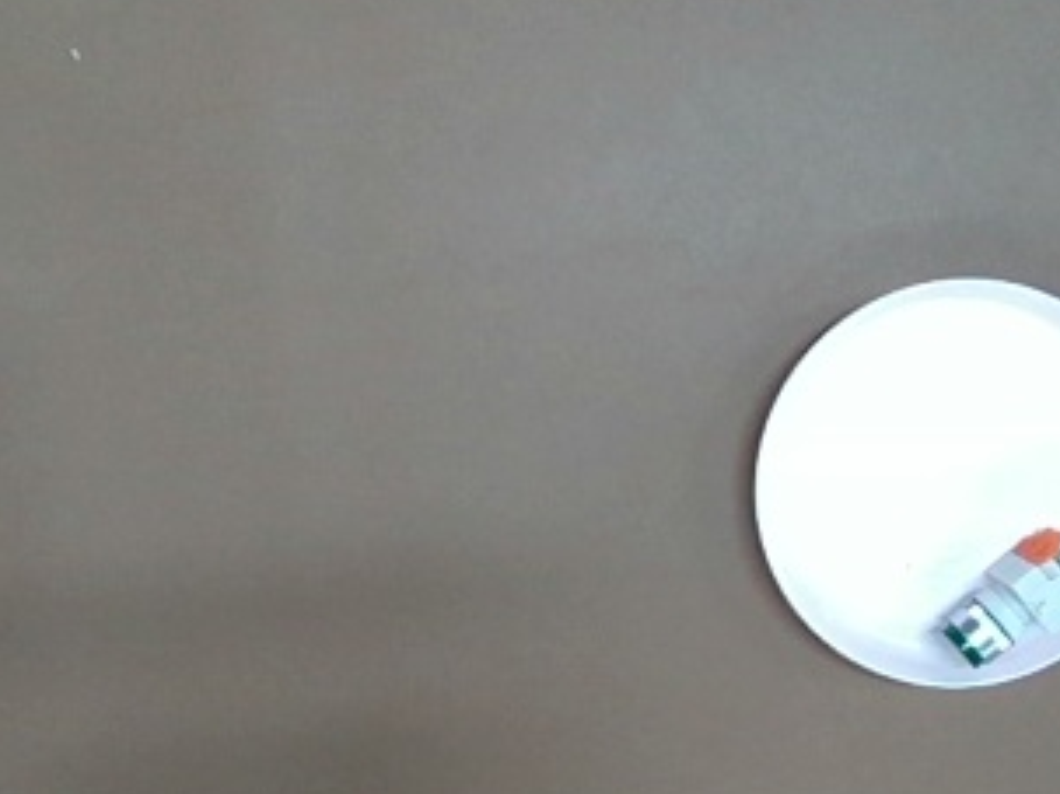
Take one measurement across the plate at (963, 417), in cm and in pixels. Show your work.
Physical size ≈ 18.3 cm
Opposite edges: (962, 281), (962, 687)
Size in pixels = 687 − 281 = 406 px
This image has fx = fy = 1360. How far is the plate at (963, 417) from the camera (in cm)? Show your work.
Distance from the camera = focal length × physical size / size in pixels = 1360 × 18.3 / 406 = 61.3 cm
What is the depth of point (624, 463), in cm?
62.6
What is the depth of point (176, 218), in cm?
61.6
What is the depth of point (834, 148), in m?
0.606
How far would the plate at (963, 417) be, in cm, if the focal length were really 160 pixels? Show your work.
Distance from the camera = focal length × physical size / size in pixels = 160 × 18.3 / 406 = 7.2 cm
